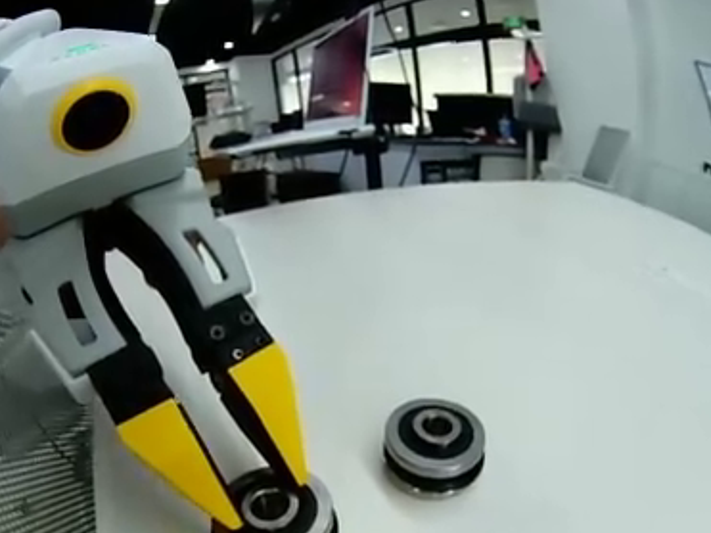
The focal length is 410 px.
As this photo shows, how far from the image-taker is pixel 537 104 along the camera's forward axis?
2136mm

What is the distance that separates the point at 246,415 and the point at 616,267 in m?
0.424

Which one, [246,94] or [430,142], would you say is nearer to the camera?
[430,142]

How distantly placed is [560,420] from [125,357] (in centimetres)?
19.5

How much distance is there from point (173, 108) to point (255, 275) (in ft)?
0.799

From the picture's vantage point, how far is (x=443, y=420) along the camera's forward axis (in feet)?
0.497

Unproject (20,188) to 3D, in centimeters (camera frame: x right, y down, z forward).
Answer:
(-9.5, -2.9, 8.9)

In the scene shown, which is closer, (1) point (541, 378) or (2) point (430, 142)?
(1) point (541, 378)

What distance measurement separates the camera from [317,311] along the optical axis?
0.920ft

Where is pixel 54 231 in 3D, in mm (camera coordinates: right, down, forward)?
(-100, -18, 111)

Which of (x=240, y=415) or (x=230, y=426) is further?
(x=230, y=426)

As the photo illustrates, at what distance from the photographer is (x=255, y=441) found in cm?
12.6

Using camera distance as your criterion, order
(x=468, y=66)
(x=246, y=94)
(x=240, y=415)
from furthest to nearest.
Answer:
(x=246, y=94), (x=468, y=66), (x=240, y=415)

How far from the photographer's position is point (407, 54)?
3755mm

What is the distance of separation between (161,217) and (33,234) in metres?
0.048

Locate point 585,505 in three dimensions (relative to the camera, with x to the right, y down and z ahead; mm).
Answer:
(102, 89, 128)

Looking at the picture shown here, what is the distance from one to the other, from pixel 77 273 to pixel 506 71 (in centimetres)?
354.2

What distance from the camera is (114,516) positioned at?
11.9 centimetres

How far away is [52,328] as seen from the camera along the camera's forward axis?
0.101 meters

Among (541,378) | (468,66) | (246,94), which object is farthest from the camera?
(246,94)

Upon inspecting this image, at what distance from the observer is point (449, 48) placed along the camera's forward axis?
3.351 metres

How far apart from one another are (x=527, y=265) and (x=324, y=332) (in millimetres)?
225

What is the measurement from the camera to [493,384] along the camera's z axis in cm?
20.4
